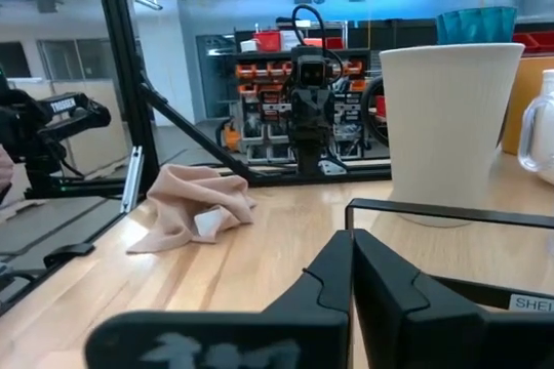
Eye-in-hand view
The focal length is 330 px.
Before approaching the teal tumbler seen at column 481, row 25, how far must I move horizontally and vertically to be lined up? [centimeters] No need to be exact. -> right 17 and up 10
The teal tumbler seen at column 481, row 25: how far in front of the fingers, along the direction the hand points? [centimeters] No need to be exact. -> 31
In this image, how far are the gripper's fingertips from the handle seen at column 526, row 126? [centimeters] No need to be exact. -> 16
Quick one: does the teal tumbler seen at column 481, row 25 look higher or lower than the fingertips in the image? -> higher
